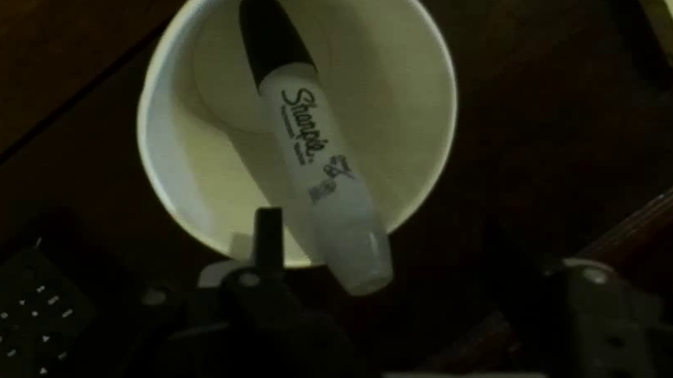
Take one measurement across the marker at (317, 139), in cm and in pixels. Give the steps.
Actual size ≈ 2.1 cm
Edge pixels: (281, 155), (340, 130)
Size in the image = √((340 - 281)² + (155 - 130)²) = 64 px
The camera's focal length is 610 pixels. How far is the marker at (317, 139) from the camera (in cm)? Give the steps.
Distance from the camera = focal length · actual size / size in the image = 610 · 2.1 / 64 = 20.0 cm
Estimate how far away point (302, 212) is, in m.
0.193
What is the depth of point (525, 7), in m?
0.280
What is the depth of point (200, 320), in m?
0.119
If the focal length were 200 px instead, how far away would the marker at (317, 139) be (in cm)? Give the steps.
Distance from the camera = focal length · actual size / size in the image = 200 · 2.1 / 64 = 6.6 cm
